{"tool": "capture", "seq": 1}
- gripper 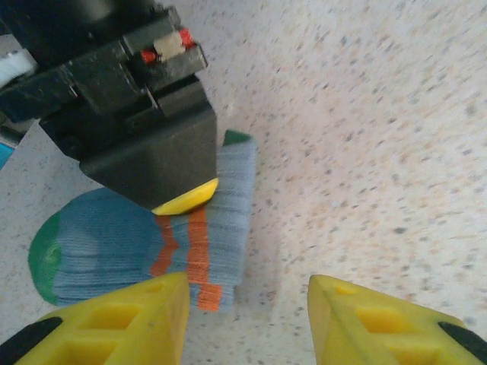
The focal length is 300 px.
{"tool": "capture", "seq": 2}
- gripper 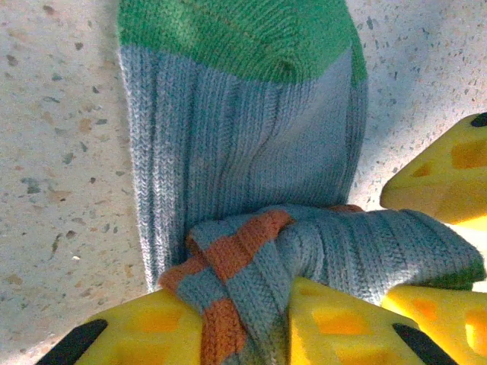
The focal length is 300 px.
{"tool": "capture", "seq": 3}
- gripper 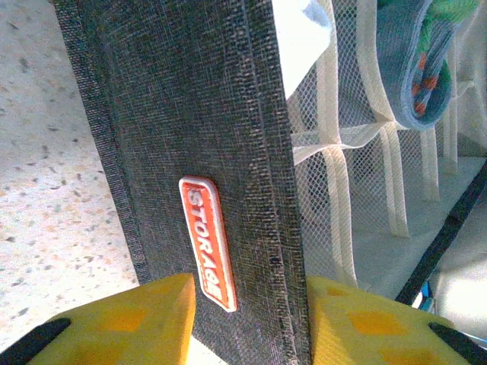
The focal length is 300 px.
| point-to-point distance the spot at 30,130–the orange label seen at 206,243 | 87 millimetres |
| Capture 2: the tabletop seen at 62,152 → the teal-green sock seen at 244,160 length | 48 millimetres |
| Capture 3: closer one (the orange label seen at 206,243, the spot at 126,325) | the spot at 126,325 |
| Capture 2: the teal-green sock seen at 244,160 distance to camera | 88 millimetres |
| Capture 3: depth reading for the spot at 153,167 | 109 millimetres |
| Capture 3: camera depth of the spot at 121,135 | 119 millimetres |
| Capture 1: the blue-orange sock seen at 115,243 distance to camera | 203 millimetres |
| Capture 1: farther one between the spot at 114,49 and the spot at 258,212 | the spot at 258,212 |
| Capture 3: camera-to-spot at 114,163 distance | 130 millimetres |
